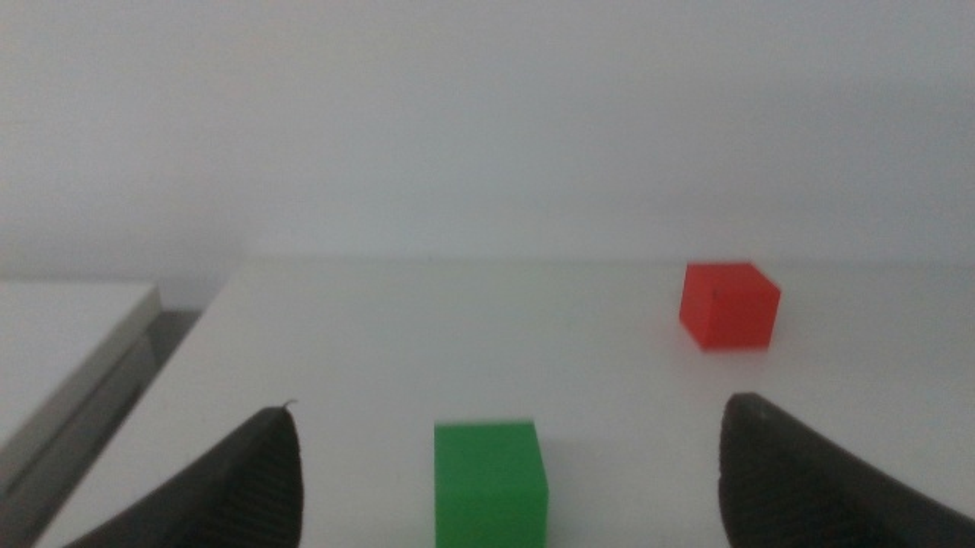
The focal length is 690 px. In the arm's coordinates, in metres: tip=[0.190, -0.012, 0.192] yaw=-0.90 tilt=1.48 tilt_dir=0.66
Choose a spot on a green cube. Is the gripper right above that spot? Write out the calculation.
Green cube: pixel (489, 481)
Where the gripper would land: below the picture
Offset right in the picture ≈ 0.002 m
Offset up in the picture ≈ 0.139 m
Picture right, in the arm's axes = (cos(yaw), sin(yaw)) = (cos(-0.90), sin(-0.90)) = (0.622, -0.783)
Picture up, in the arm's axes = (-sin(yaw), cos(yaw)) = (0.783, 0.622)
Move = offset right * picture right + offset up * picture up = 0.002 * (0.622, -0.783) + 0.139 * (0.783, 0.622) = (0.110, 0.085) m
Target = tip + move = (0.190, -0.012) + (0.110, 0.085) = (0.300, 0.073) m
Length of the move = sqrt(0.110^2 + 0.085^2) = 0.139 m
Lined up (within 0.02 m)? 0.139 >= 0.02, so no
